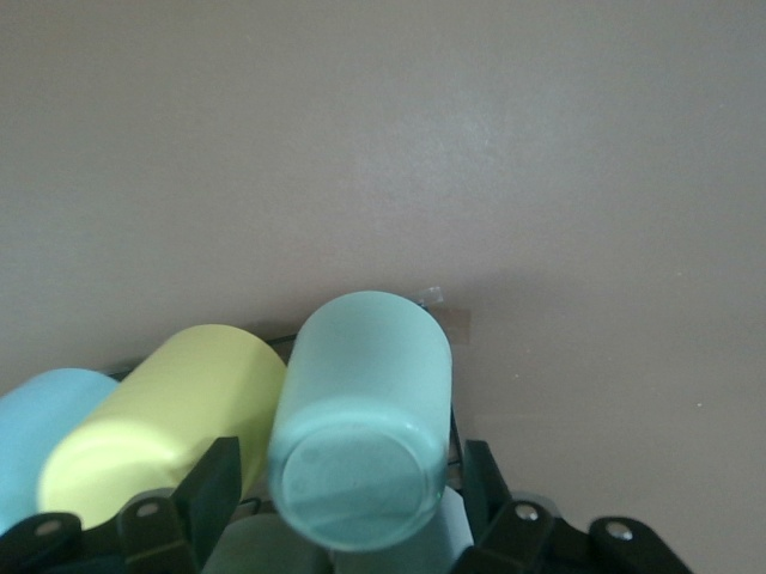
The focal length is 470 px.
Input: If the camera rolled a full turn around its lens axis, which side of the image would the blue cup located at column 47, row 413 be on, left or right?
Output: left
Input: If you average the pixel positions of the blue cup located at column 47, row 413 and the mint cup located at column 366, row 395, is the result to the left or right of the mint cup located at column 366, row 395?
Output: left
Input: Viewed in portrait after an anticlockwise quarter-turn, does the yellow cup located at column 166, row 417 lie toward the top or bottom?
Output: bottom
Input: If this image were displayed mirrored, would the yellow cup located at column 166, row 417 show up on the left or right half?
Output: right
